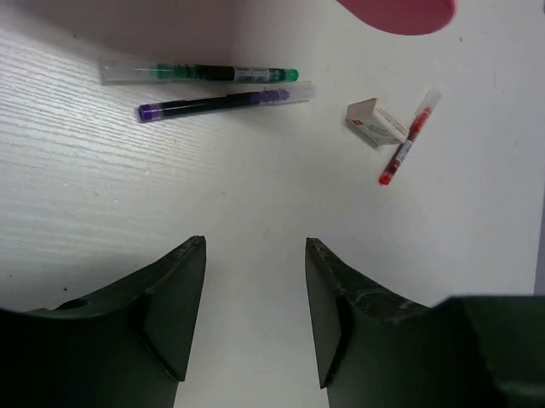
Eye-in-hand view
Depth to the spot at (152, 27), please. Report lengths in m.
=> 0.202 meters
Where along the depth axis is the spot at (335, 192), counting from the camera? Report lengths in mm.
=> 303 millimeters
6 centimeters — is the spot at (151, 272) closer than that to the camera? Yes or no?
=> No
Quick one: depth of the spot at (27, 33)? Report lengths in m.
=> 0.167 meters
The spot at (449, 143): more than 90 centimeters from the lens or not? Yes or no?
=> No
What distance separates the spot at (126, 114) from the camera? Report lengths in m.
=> 0.196 meters
